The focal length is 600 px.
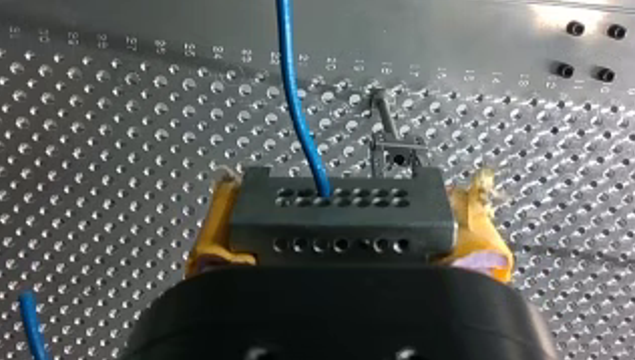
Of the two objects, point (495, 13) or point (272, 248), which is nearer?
point (272, 248)

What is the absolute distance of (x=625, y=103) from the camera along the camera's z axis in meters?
0.43

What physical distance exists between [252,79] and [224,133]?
0.05 meters

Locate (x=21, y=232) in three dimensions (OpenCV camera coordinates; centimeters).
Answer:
(-23.4, 4.1, 48.7)

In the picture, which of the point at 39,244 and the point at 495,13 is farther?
the point at 39,244

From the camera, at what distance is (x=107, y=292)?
0.51 meters

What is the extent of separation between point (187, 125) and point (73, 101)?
0.271ft

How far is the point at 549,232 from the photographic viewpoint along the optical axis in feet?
1.56

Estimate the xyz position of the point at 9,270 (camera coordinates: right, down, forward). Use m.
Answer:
(-0.249, 0.073, 0.499)

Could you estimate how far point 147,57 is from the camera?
42.9 centimetres

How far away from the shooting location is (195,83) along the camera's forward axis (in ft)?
1.43

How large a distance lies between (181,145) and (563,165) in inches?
11.42

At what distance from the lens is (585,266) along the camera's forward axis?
1.604 feet

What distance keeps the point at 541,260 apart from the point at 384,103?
191 millimetres

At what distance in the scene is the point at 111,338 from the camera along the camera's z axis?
52.3 cm

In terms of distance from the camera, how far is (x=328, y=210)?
11.9 cm

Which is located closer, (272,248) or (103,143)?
(272,248)
